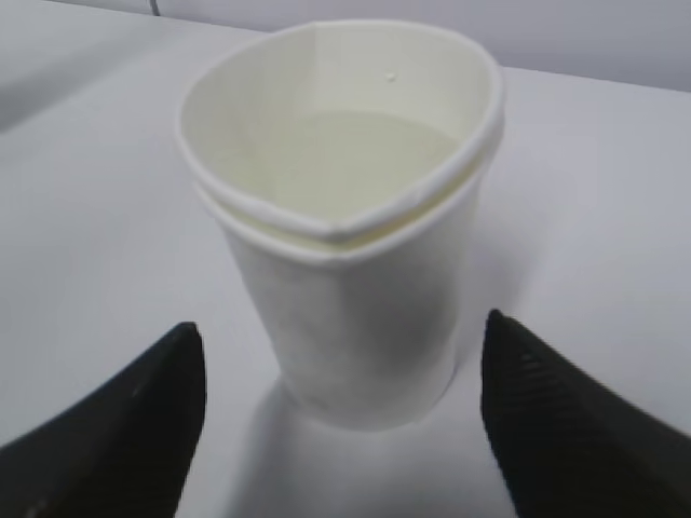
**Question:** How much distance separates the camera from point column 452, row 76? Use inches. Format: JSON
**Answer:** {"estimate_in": 5.0}

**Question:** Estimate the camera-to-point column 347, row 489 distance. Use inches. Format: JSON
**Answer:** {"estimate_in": 5.5}

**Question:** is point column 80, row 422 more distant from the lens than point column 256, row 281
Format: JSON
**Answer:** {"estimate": false}

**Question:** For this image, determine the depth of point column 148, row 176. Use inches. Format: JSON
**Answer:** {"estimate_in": 10.2}

